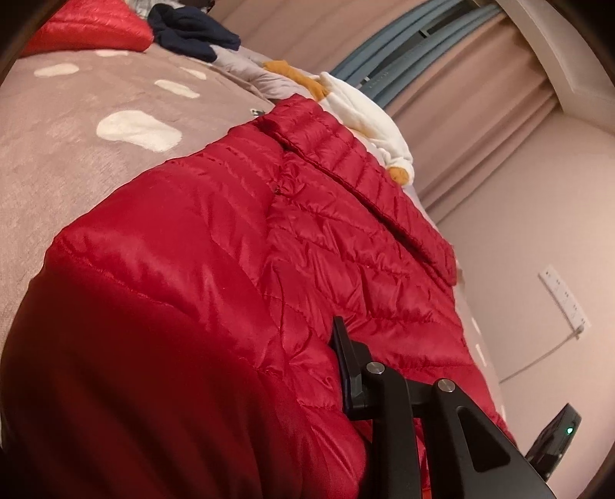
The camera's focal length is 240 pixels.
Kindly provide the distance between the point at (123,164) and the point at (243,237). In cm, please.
9.1 centimeters.
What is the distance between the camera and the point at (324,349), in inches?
3.7 inches.
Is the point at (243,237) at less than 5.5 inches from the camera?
Yes.
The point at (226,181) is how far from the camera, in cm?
11.7 centimeters.
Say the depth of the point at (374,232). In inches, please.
8.1 inches.
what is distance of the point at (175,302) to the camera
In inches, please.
2.5 inches.
